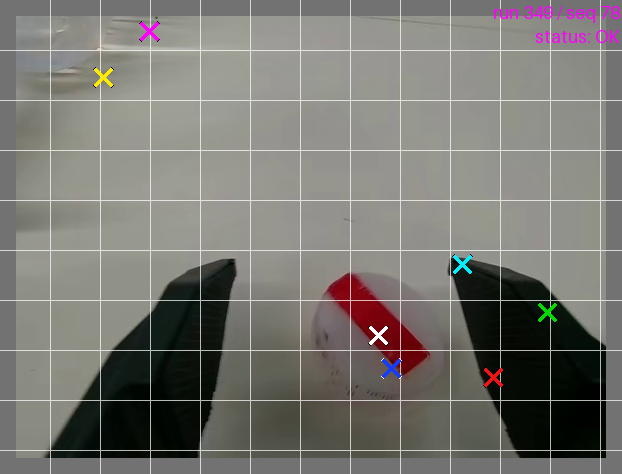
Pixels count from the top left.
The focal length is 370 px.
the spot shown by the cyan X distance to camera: 4 inches
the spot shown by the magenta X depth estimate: 8 inches
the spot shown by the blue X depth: 3 inches
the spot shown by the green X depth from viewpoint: 3 inches
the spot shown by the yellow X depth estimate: 7 inches
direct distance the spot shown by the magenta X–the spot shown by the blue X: 9 inches
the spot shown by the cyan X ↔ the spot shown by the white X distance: 1 inch
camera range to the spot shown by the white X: 4 inches
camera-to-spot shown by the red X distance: 3 inches
